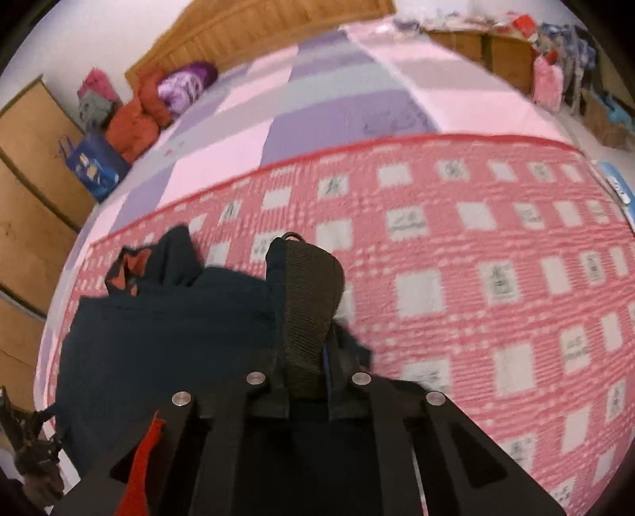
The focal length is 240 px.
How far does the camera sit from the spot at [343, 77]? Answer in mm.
538 millimeters or so.
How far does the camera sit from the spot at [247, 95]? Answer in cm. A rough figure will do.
I'd estimate 73 centimeters.
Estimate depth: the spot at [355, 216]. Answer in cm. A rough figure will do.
Somewhere near 27 centimeters.
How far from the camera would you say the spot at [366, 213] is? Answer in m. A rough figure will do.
Estimated at 0.27 meters.
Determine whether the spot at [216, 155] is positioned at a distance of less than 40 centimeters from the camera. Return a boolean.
false
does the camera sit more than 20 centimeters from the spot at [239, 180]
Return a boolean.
true
